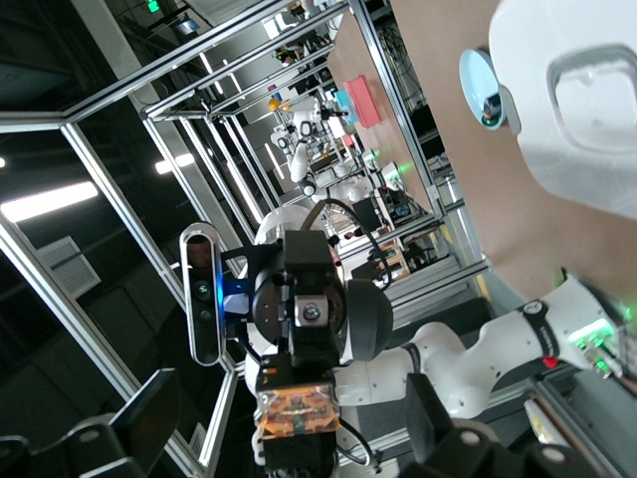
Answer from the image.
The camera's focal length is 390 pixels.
Estimate the depth separation of the spot at pixel 55,117 relative to the spot at pixel 73,320. (in cm) 27.7 cm
From this vantage point, how far off is the spot at pixel 504,263 (cm)? 132.9 cm
If you measured straight from the spot at pixel 597,233 to the spot at pixel 504,263 with a ruler, what would you get (cm)? 64.6 cm
How much distance separates the camera from the spot at pixel 166,423 (cm)? 13.7 cm
How much farther into the scene does the spot at pixel 505,259 lie than the spot at pixel 597,233 (cm)? 61.0 cm
